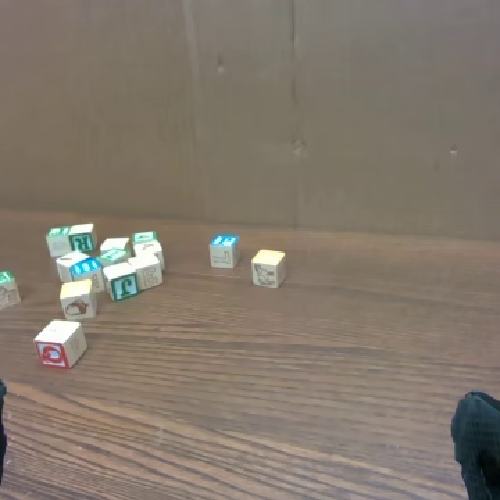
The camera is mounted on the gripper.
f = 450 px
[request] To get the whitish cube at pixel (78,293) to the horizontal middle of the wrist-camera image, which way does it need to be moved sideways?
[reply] Right
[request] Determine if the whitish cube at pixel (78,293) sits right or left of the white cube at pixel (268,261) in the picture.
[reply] Left
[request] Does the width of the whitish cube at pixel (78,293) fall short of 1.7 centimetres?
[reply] No
